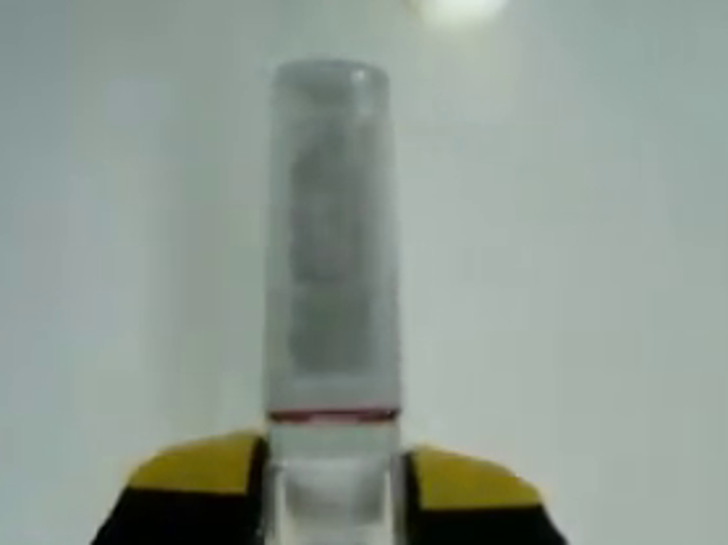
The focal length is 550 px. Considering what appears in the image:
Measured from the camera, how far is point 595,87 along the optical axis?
239 millimetres

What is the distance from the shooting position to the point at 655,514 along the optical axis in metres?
0.211

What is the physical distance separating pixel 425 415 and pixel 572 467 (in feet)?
0.225

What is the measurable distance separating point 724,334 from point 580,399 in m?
0.097

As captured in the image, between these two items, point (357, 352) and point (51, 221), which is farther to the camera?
point (51, 221)

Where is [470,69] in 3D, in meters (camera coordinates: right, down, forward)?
(0.046, -0.085, 0.223)

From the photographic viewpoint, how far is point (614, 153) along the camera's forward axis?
0.769 ft

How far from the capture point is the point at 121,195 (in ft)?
0.590

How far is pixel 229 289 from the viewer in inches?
7.26

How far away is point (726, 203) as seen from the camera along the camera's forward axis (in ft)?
0.823

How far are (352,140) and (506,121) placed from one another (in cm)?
12.6

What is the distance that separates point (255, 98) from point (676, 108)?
21.5cm

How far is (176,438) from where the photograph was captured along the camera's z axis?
172 mm

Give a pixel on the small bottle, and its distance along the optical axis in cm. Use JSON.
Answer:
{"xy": [328, 294], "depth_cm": 10.9}

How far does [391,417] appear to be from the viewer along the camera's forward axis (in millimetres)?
105

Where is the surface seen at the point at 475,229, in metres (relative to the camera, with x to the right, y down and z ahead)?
(0.043, -0.016, 0.210)

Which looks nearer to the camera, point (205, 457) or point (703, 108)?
point (205, 457)

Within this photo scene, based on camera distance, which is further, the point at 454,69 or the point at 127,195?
the point at 454,69
